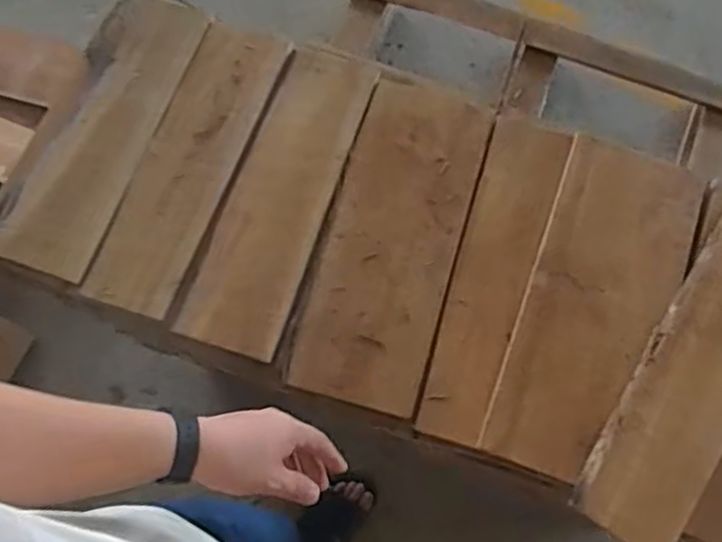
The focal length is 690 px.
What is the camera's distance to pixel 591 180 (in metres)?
1.04

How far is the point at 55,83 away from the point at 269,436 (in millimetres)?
1384

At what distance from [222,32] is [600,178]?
657mm

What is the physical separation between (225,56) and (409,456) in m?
0.83

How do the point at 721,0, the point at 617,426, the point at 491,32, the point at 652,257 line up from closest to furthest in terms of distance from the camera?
the point at 617,426 < the point at 652,257 < the point at 491,32 < the point at 721,0

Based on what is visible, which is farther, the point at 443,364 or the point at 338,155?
the point at 338,155

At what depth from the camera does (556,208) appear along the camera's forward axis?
1032 millimetres

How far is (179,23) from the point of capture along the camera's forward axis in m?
1.15

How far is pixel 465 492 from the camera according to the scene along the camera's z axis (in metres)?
1.38

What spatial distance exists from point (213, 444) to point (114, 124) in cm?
73.9

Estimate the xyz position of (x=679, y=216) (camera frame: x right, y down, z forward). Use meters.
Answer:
(0.470, -0.081, 1.017)

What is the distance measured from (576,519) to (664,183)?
68.7 centimetres

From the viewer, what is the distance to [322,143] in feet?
3.50

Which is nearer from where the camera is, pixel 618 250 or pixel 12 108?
pixel 618 250

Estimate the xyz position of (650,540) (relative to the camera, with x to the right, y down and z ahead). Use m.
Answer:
(0.357, 0.332, 0.849)

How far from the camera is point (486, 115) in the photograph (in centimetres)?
108.3

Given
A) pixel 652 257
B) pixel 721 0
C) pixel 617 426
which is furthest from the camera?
pixel 721 0

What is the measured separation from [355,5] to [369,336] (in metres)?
1.04

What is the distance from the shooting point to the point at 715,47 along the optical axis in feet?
6.12

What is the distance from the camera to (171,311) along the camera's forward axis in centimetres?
98.7

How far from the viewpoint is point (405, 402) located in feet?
3.08

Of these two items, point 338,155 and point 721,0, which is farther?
point 721,0

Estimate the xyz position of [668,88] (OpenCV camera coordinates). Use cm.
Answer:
(71.0, -42.1, 159.2)
